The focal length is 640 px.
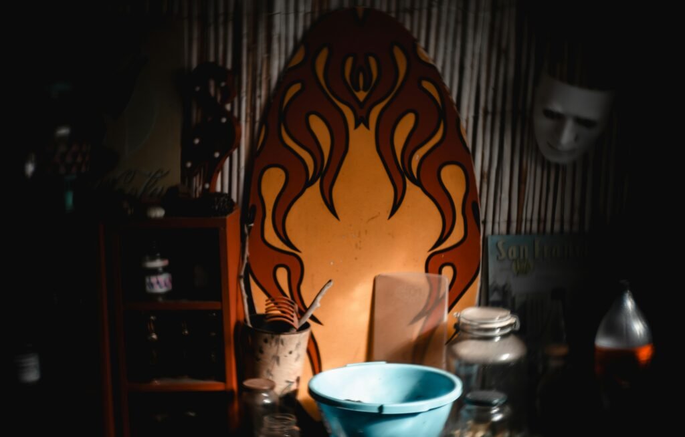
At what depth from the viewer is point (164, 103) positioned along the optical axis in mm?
2344

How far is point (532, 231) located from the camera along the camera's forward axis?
94.9 inches

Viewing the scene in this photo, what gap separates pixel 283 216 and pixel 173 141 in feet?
1.60

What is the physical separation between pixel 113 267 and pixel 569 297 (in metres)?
1.64

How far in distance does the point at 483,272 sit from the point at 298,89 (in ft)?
3.16

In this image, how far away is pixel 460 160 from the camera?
7.74 feet

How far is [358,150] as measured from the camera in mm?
2352

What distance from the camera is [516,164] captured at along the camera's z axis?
7.82ft

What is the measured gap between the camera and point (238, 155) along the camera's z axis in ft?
7.77

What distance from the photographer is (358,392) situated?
2.15 metres

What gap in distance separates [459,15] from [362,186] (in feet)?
2.33

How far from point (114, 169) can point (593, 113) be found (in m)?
1.76

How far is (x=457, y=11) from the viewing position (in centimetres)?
232

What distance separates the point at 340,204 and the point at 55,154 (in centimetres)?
100

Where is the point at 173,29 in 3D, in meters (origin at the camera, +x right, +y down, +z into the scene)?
(-0.61, -0.68, 2.32)

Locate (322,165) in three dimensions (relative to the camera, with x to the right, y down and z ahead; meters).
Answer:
(-0.07, -0.20, 2.36)

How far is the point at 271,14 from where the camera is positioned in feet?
7.64

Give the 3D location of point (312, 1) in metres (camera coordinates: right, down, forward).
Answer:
(-0.11, -0.79, 2.32)
